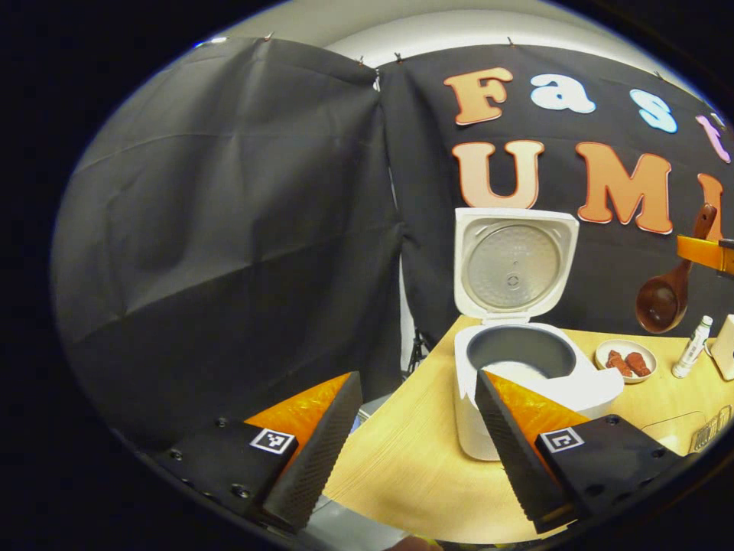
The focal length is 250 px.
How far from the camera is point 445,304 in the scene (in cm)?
106.6

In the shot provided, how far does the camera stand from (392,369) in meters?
1.138

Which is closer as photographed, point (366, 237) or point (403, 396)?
point (403, 396)

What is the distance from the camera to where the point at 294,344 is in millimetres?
691

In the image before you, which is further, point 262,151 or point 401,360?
point 401,360

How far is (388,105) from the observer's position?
0.863 m

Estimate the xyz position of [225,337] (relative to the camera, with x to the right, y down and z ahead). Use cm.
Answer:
(-35.3, 16.4, 50.8)

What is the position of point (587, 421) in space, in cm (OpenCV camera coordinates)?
(8.1, 6.6, 4.8)

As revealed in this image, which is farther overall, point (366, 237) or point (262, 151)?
point (366, 237)

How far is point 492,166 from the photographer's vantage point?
0.694 metres

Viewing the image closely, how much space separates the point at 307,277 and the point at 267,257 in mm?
153

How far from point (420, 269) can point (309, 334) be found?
22.92 inches

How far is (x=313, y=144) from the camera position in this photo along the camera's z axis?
659 millimetres

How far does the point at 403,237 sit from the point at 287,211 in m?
0.562

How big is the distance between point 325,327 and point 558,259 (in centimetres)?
69.7

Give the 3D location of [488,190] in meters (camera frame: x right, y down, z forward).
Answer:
(0.416, -0.350, 0.737)

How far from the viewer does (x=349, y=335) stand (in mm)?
888

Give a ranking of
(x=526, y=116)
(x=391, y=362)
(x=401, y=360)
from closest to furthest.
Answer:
(x=526, y=116) → (x=391, y=362) → (x=401, y=360)

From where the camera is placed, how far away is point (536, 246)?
36.2 centimetres

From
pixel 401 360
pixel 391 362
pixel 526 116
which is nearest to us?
pixel 526 116

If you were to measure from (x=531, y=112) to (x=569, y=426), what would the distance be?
37.83 inches

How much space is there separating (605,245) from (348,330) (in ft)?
3.085

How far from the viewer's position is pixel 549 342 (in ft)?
1.191
